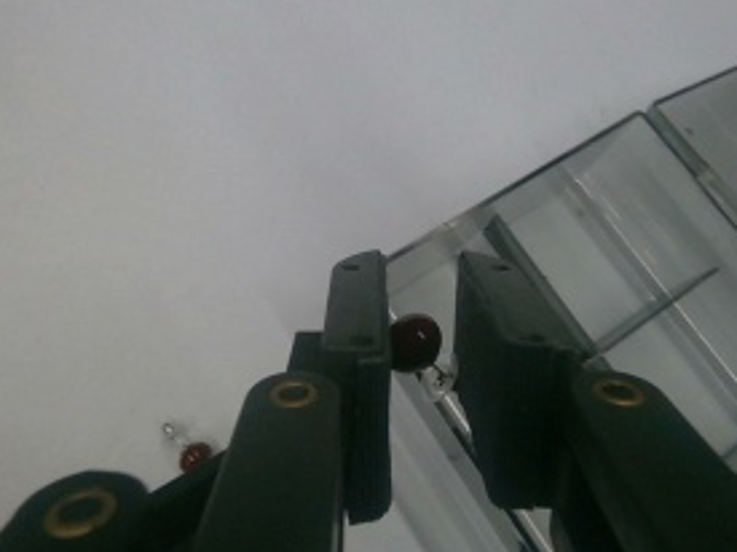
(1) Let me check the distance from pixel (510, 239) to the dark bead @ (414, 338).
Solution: Around 150 millimeters
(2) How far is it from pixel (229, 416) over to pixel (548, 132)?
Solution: Around 175 millimeters
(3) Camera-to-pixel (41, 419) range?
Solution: Around 193 millimeters
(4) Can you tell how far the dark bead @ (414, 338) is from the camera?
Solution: Around 87 millimeters
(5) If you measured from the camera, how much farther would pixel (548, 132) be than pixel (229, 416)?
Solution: Around 51 millimeters
